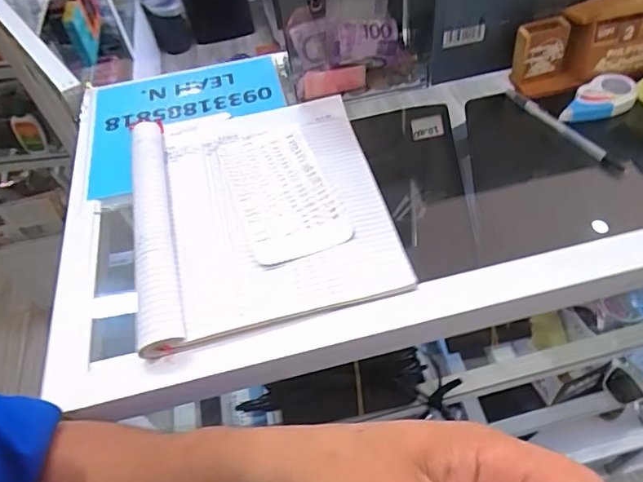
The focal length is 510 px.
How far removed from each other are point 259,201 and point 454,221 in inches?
13.23

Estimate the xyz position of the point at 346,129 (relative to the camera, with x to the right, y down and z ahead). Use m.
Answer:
(0.026, -0.115, 0.522)

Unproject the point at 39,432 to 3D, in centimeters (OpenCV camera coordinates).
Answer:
(-16.9, 11.5, 32.1)

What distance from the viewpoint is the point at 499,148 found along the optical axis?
64.5 centimetres

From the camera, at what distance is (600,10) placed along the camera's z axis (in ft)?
1.58

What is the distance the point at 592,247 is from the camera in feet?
1.34

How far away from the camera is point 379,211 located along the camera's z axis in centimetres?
44.9

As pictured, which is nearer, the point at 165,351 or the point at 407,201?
the point at 165,351

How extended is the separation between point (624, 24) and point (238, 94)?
0.41m

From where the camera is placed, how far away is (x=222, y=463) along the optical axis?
0.24 meters

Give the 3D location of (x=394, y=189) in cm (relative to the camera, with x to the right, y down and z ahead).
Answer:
(9.0, -6.3, 62.0)

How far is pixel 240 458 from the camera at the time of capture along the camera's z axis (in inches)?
9.36

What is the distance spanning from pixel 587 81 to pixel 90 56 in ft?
4.19

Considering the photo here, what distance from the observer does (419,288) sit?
0.41m

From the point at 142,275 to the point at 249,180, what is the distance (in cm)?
13.1

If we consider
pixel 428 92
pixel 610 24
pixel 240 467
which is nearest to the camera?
pixel 240 467

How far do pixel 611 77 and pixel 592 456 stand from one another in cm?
79.8

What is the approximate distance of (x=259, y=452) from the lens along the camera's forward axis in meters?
0.24

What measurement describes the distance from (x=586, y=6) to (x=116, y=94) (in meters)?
0.51

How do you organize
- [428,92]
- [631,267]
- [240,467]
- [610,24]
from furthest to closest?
[428,92] → [610,24] → [631,267] → [240,467]

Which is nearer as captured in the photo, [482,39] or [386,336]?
[386,336]

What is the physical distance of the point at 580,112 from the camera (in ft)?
1.63

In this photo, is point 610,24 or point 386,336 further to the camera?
point 610,24
